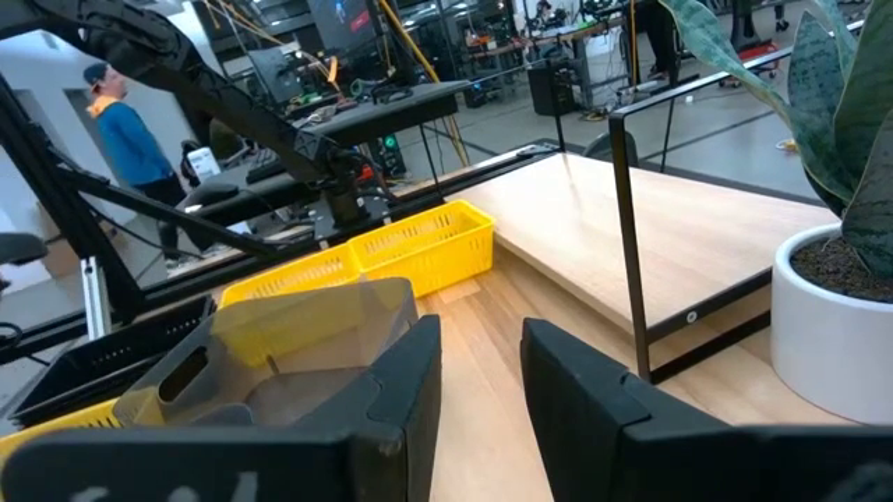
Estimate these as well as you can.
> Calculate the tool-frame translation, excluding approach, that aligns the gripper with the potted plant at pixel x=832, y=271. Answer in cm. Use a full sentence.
Aligning the claw with the potted plant at pixel x=832, y=271 in the gripper's own frame takes 19.0 centimetres to the right and 3.4 centimetres down.
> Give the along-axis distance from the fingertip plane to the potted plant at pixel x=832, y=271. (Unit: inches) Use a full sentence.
Projected onto the approach axis, the distance from the fingertips to the potted plant at pixel x=832, y=271 comes to 4.7 inches.
